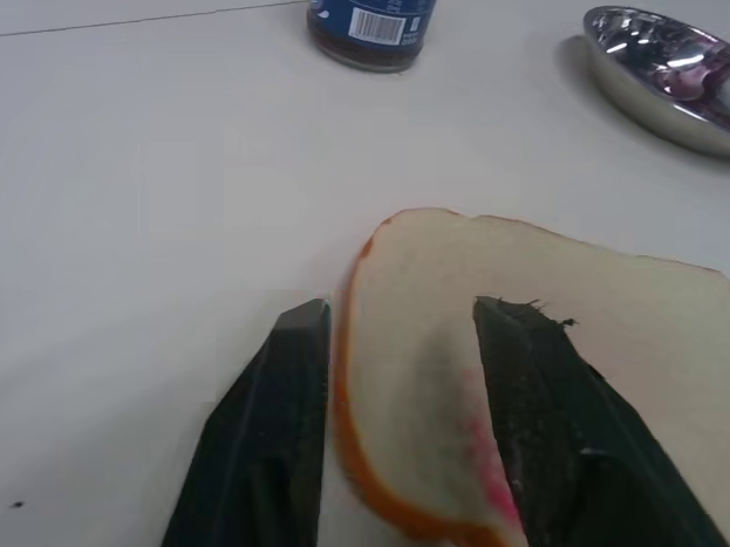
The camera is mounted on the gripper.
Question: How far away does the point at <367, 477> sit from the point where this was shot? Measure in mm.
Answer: 97

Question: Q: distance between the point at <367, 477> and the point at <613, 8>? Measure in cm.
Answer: 32.0

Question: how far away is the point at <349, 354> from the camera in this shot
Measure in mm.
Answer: 112

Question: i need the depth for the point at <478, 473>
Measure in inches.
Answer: 3.9

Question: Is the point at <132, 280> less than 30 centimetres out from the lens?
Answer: Yes.

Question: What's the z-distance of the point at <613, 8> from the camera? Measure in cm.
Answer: 28.5

